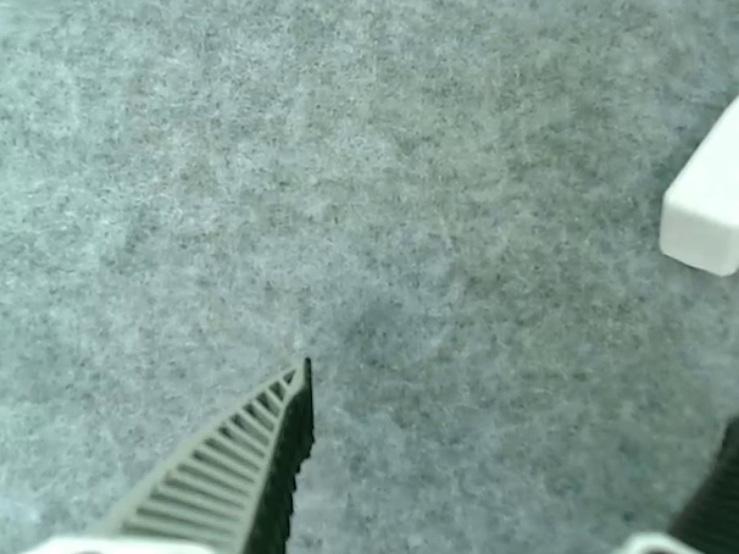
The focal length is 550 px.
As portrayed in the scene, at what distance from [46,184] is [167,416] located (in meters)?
0.081

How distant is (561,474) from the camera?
0.153m

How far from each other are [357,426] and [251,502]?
71 mm

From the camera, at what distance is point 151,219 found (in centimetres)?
16.6

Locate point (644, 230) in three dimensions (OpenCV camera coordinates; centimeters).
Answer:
(8.0, -1.4, 16.3)

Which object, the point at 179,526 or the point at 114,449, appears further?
the point at 114,449

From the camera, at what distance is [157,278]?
16.1 centimetres

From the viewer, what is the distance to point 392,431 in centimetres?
15.4

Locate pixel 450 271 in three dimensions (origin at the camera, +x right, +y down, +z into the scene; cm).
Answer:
(2.4, -0.2, 16.1)

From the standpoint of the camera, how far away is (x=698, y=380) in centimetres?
15.6

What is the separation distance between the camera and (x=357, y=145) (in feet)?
0.560

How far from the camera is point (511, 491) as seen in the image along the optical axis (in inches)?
5.98

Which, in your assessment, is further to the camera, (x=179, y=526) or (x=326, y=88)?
(x=326, y=88)

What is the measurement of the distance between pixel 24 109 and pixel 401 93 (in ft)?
0.390

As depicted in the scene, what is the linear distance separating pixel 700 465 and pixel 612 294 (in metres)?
0.051

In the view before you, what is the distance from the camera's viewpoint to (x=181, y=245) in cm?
16.4

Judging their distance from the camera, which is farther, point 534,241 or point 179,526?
point 534,241

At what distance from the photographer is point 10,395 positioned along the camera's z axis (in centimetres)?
15.3

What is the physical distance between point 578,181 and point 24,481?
0.178 meters

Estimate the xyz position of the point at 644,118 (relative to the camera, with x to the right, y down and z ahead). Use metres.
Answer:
(0.084, -0.048, 0.171)
